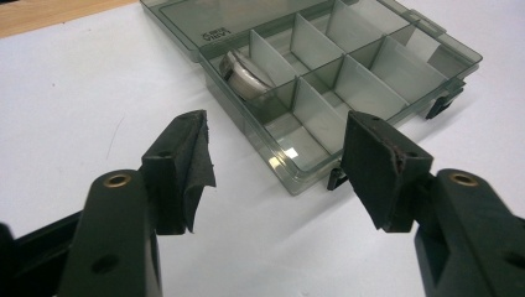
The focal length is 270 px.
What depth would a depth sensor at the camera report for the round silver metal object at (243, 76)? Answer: ~0.187 m.
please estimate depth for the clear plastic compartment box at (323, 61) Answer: ~0.236 m.
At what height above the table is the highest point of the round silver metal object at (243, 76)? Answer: ~0.046 m.
